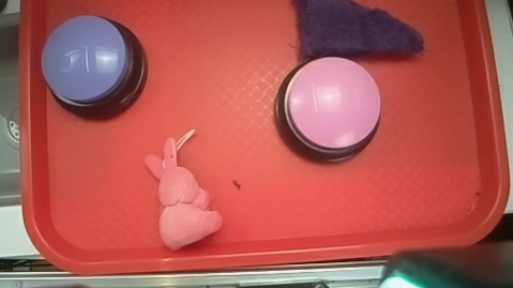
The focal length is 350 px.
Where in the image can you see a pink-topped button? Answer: (331, 107)
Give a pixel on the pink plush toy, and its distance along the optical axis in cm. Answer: (181, 208), 29.4 cm
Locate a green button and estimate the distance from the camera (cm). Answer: not found
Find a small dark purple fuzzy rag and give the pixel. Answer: (347, 21)
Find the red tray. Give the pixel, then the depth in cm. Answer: (235, 48), 33.2 cm
